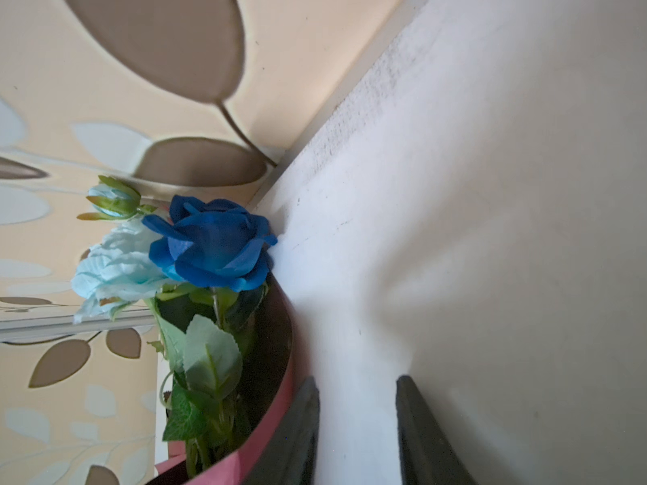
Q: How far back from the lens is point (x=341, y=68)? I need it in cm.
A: Around 16.1 centimetres.
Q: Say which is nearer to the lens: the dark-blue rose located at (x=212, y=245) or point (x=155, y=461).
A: The closer one is the dark-blue rose located at (x=212, y=245).
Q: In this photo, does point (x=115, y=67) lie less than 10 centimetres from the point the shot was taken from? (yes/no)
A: no
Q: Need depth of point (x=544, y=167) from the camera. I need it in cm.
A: The camera is 6.4 centimetres from point (x=544, y=167).
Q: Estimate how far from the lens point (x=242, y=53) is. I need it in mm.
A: Depth: 156 millimetres.
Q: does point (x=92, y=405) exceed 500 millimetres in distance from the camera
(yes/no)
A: yes
